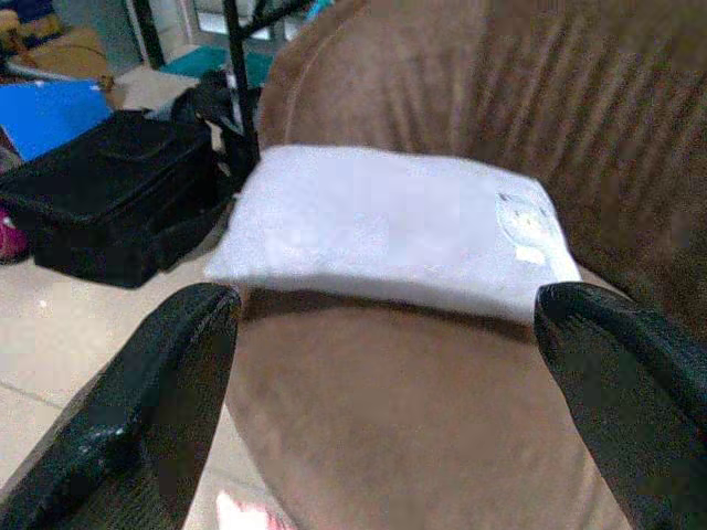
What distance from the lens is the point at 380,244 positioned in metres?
0.490

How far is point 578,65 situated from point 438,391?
0.469m

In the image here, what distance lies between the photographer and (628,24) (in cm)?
57.4

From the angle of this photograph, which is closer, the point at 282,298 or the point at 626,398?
the point at 626,398

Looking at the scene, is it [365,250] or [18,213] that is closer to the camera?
[365,250]

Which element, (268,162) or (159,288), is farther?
(159,288)

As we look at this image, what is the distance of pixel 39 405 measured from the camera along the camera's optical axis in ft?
2.920

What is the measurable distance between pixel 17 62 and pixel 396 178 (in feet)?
4.078

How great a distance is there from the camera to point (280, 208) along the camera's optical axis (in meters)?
0.511

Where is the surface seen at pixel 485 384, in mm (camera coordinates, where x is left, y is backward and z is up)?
(-144, -492, -134)

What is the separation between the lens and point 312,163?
55.4cm

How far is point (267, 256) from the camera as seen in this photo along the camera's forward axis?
0.487 metres

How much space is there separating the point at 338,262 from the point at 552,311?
0.397 m

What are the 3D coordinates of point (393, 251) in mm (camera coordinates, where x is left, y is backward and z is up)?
(-44, -487, 11)

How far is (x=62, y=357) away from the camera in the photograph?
0.968m

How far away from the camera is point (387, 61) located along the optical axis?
65.4 cm

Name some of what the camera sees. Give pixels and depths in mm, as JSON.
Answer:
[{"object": "grey pillow", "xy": [387, 226], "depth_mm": 495}]

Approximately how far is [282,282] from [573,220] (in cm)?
42.9
